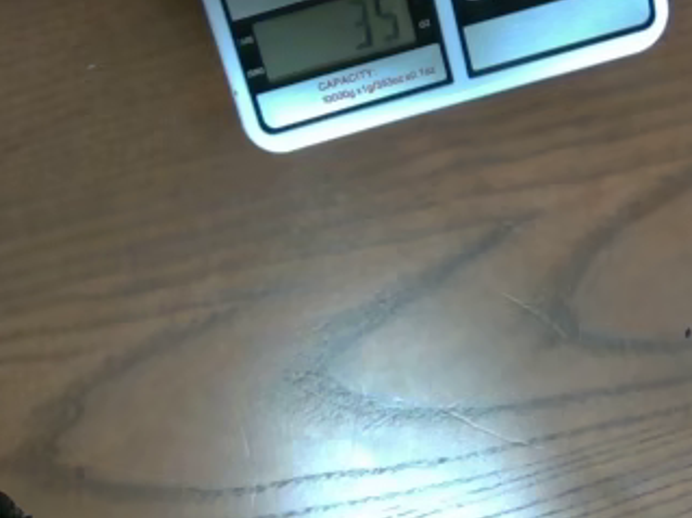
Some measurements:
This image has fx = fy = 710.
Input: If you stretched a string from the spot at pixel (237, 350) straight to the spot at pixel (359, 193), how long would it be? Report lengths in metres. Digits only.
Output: 0.075
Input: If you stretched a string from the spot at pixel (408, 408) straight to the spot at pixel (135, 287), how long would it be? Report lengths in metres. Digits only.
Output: 0.114
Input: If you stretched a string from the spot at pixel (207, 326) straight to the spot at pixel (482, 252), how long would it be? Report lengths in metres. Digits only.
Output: 0.108
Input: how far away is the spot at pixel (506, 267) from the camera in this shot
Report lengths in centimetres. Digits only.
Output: 26.6
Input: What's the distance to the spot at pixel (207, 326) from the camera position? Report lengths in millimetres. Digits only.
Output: 268
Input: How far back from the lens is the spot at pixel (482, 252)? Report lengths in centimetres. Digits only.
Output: 26.6
